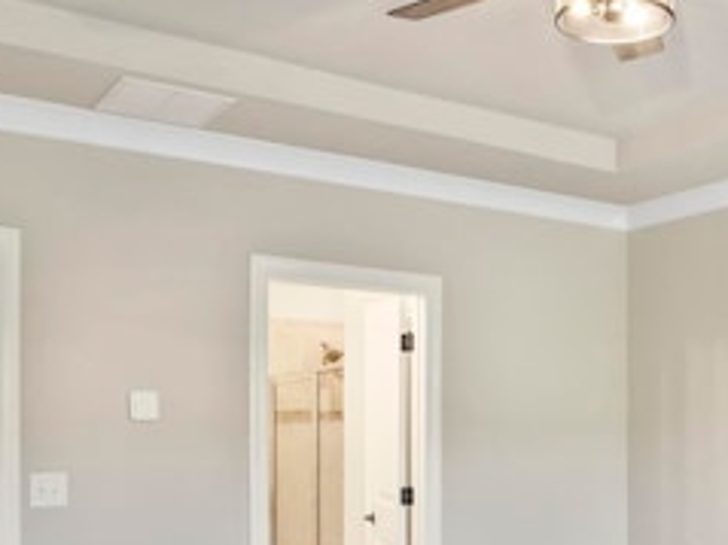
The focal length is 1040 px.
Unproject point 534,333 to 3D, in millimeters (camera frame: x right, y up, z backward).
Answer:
(882, -313, -5274)

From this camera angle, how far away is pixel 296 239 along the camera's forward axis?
4.68 m

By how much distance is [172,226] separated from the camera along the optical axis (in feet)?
14.5

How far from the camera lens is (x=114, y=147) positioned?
172 inches

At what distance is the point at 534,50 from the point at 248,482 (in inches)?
83.0

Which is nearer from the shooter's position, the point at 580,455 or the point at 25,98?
the point at 25,98

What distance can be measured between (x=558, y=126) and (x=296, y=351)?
133 inches

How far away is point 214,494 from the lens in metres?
4.37

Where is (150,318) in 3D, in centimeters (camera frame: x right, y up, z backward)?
(-83, -20, -435)

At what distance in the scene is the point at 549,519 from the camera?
5.17 metres

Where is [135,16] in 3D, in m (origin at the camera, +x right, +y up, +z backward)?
(-0.73, 0.83, -3.76)

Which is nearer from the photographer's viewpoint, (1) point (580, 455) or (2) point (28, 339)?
(2) point (28, 339)

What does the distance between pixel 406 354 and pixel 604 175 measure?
1294mm

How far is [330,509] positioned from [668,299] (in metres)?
2.81

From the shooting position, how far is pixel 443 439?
16.2 ft

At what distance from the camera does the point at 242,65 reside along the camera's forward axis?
160 inches

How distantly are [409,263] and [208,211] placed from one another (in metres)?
0.97

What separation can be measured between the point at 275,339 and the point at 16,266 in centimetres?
365

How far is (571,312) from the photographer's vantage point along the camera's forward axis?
17.7ft

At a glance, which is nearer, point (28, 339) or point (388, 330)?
point (28, 339)

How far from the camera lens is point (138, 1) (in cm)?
363
